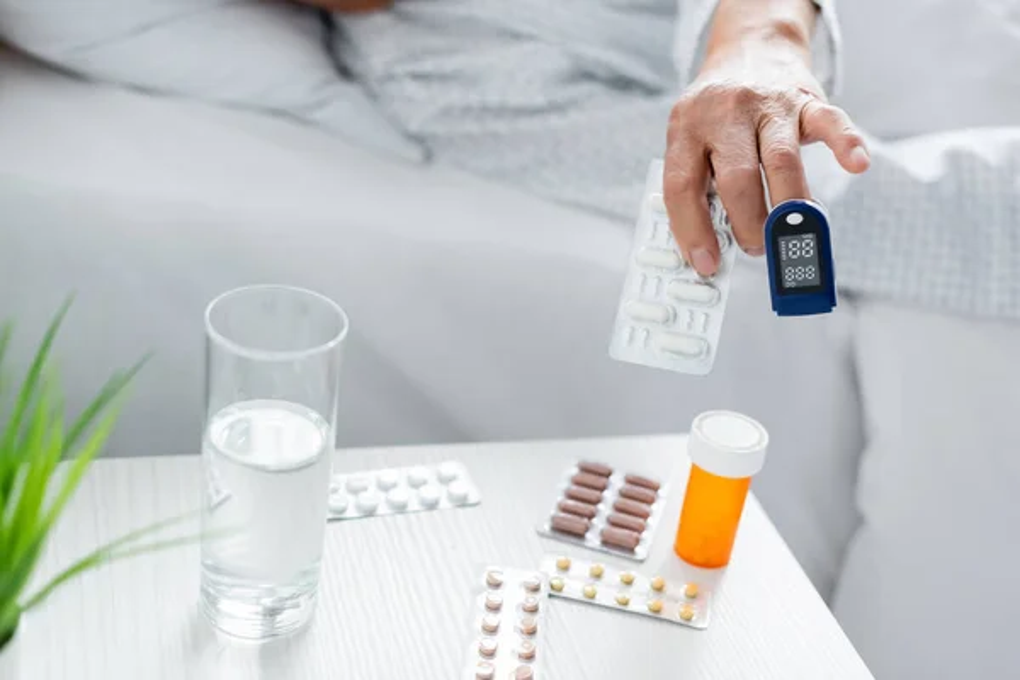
Input: From this photo, how wide is the glass of water at pixel (269, 456)?
A) 1.9 centimetres B) 3.8 centimetres C) 2.7 centimetres D) 5.3 centimetres
Output: D)
Input: How far off is the blister pack of white capsules at pixel (670, 293) from whoever took this picture?
A) 99.4 centimetres B) 206.1 centimetres C) 69.0 centimetres D) 143.1 centimetres
Output: A)
Input: Is the blister pack of white capsules at pixel (670, 293) more than 12 centimetres in width?
A) Yes B) No
Output: B)
